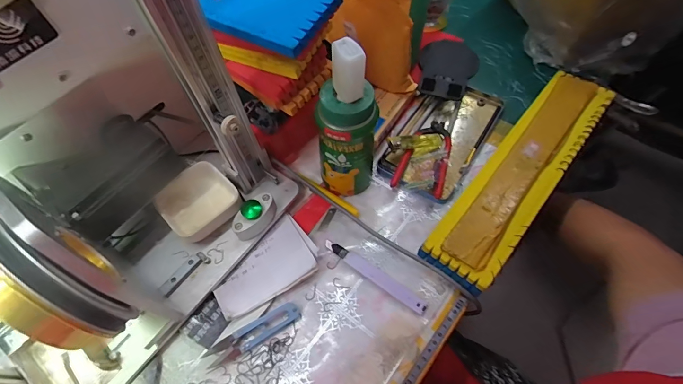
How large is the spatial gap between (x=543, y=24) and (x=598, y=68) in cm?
9.8

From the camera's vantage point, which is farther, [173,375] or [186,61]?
[173,375]

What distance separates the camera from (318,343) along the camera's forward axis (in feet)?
1.247

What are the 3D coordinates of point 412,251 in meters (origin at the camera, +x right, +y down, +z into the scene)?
(0.083, 0.069, 0.425)

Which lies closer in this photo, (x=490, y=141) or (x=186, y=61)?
(x=186, y=61)

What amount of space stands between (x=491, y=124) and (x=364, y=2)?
236 mm

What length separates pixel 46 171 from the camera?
368 millimetres

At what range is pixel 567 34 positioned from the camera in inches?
19.41

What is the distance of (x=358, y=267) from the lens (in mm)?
416

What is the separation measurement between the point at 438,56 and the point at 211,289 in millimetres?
457

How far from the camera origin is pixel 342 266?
1.381 feet

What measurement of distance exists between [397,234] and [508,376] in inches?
8.83

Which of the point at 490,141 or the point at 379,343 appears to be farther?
the point at 490,141

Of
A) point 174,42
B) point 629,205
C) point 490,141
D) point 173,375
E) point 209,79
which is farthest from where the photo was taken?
point 629,205

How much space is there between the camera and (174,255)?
439 mm

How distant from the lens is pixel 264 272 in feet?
1.346

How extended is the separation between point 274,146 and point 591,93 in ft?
1.362

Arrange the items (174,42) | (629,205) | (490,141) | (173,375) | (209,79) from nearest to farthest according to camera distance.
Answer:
(174,42) → (209,79) → (173,375) → (490,141) → (629,205)

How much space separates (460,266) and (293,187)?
0.712ft

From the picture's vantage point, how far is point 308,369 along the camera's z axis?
1.206ft

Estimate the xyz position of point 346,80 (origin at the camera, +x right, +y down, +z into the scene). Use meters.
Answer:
(0.004, -0.100, 0.325)

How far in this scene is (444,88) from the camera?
50.8 centimetres

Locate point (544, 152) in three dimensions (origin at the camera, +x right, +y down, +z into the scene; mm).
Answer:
(251, -49, 449)
